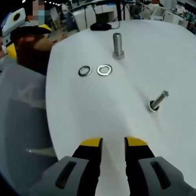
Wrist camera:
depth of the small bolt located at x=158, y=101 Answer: Maybe 102 mm.
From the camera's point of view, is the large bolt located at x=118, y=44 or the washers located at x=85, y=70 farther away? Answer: The washers is deeper.
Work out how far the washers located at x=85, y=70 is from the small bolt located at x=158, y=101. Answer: Approximately 176 mm.
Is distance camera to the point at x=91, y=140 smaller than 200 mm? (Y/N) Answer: Y
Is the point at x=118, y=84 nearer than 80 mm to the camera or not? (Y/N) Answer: N
